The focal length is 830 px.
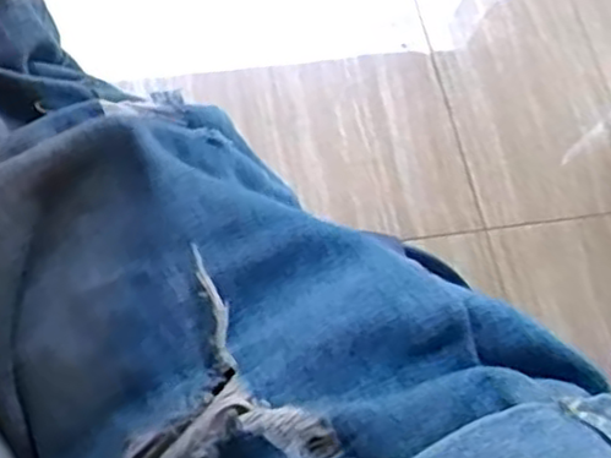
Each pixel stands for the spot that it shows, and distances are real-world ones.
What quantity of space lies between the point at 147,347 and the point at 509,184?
51.6 cm

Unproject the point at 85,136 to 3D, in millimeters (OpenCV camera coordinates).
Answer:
(-63, -26, 232)

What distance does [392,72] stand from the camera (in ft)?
2.32

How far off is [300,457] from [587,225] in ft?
1.75

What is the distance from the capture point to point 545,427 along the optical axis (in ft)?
0.68

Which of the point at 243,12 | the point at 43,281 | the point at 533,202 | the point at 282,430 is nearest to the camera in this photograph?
the point at 282,430

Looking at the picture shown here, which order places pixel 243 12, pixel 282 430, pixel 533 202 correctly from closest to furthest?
pixel 282 430 → pixel 533 202 → pixel 243 12

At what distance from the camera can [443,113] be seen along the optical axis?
0.70 m

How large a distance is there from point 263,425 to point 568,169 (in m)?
0.55

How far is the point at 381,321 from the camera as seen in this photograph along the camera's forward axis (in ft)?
0.74

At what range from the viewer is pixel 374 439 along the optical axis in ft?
0.67

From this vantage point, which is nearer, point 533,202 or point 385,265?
point 385,265

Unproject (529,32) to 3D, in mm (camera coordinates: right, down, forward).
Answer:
(195, -174, 747)

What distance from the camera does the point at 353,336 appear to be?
0.734 feet

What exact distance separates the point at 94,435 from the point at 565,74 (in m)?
0.61

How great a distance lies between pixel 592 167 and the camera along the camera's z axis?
2.267 ft

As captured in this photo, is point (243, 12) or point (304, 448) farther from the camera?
point (243, 12)

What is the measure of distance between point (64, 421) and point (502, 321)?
0.12 meters

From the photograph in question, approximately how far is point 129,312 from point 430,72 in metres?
0.54

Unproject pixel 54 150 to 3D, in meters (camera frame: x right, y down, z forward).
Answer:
(-0.071, -0.022, 0.229)

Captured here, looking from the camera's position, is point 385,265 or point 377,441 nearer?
point 377,441

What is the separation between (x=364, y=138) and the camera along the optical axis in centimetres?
69.8

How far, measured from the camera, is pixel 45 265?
0.772 feet
